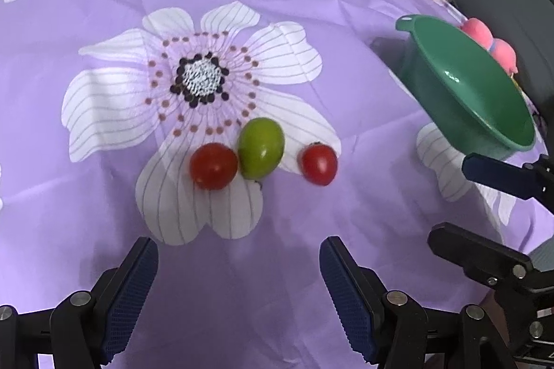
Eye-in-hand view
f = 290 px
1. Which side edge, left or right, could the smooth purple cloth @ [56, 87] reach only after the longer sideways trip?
right
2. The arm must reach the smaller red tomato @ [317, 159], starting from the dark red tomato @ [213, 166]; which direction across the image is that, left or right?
right
